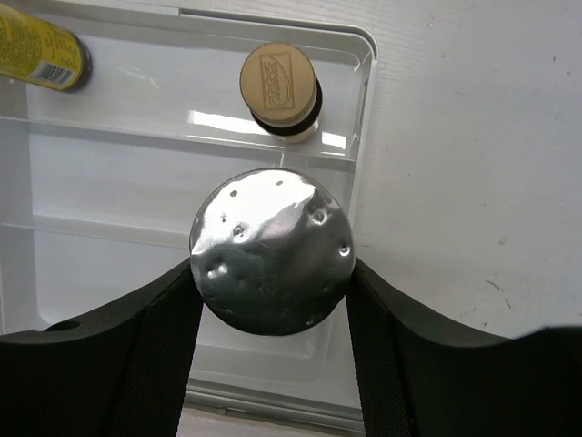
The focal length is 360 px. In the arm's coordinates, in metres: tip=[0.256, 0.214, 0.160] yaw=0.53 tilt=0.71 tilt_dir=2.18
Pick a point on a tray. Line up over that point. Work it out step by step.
Tray: pixel (112, 164)
Spot straight below the gripper: (276, 263)
Error right in the picture ≈ -0.150 m
Error up in the picture ≈ 0.038 m
Picture right, in the arm's axes = (cos(yaw), sin(yaw)) = (cos(0.53), sin(0.53)) = (0.863, 0.506)
Picture up, in the arm's axes = (-sin(yaw), cos(yaw)) = (-0.506, 0.863)
Move = error right × picture right + error up × picture up = -0.150 × (0.863, 0.506) + 0.038 × (-0.506, 0.863) = (-0.149, -0.043) m
New position = tip + move = (0.256, 0.214) + (-0.149, -0.043) = (0.107, 0.171) m
Length of the move = √((-0.149)² + (-0.043)²) = 0.155 m
Lined up already (within 0.02 m)? 0.155 ≥ 0.02, so no
